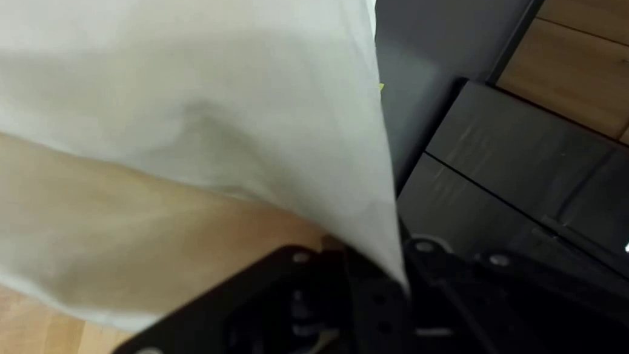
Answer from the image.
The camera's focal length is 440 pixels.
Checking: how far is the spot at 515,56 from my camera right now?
2.07 metres
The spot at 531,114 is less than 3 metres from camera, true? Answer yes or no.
Yes
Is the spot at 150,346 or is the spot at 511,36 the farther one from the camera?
The spot at 511,36
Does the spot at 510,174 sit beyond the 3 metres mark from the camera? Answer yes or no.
No
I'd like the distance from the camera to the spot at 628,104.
1.76 metres
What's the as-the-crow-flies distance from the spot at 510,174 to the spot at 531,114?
0.26 metres
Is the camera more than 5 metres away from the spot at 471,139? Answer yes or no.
No
